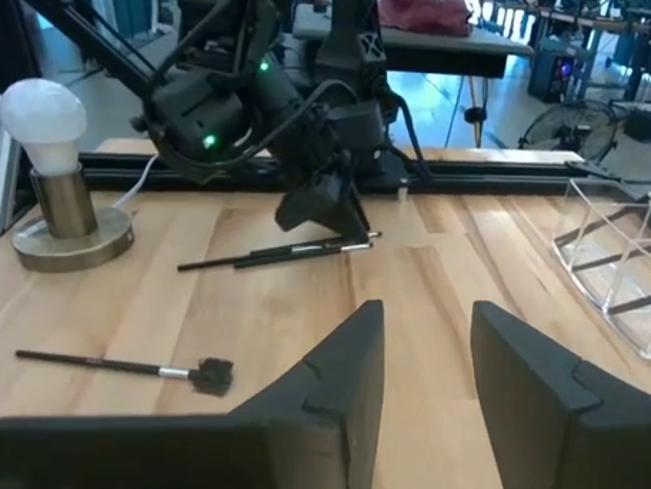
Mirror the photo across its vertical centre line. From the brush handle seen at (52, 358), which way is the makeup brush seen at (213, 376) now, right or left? Left
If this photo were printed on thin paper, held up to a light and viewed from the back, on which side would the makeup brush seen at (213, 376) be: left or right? Right
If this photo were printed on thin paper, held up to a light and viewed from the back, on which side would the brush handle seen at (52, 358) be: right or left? Right
